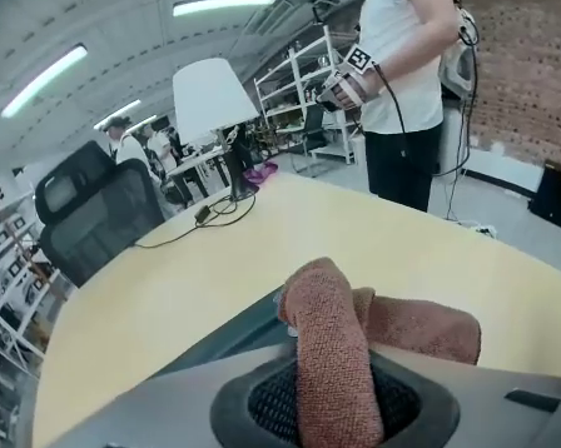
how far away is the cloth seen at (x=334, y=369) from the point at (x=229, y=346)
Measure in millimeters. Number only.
153
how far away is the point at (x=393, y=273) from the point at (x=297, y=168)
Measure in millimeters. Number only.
3364
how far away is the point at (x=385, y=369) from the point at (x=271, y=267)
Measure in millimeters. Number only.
233
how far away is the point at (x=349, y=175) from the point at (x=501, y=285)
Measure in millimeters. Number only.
2679
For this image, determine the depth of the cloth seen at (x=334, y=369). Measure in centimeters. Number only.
6.1
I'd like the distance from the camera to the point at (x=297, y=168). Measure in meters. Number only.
3.381
